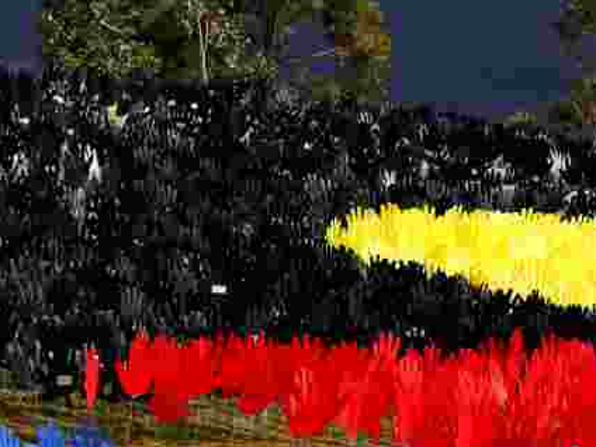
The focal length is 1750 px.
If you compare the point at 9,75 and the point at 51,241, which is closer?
the point at 51,241

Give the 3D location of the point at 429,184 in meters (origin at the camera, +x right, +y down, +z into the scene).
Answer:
(1.21, -0.36, 16.41)

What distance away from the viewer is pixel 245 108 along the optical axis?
18.5 m

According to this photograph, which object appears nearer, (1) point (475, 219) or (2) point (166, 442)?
(2) point (166, 442)

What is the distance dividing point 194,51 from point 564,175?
29826mm

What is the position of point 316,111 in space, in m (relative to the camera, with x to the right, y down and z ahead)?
(0.20, -1.22, 19.27)

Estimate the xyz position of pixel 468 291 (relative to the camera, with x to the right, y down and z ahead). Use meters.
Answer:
(0.95, 0.38, 9.86)

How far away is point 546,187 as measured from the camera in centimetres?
1776

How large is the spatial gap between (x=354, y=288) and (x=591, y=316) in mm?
1283

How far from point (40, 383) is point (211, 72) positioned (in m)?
39.8

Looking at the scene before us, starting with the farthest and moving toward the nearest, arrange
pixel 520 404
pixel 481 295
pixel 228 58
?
pixel 228 58, pixel 481 295, pixel 520 404

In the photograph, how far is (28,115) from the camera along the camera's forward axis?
1590 centimetres

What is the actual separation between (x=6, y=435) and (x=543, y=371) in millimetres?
3083

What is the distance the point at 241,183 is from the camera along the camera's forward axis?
14.7 m

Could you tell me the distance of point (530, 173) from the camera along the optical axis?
1899 cm

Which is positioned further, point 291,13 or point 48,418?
point 291,13

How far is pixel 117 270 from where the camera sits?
9276 millimetres

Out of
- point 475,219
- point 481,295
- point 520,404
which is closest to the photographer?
point 520,404

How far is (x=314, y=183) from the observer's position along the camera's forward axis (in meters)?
15.1

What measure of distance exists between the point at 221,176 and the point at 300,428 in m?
8.07

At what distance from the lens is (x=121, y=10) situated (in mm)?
47522

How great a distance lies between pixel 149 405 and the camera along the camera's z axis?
7171mm

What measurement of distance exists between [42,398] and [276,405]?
3.49 ft
